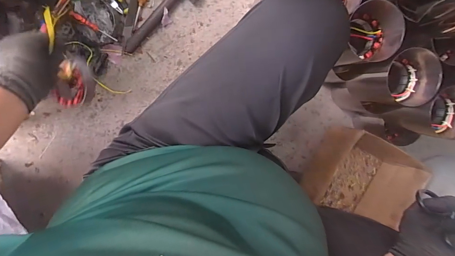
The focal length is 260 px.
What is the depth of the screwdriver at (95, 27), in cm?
72.2
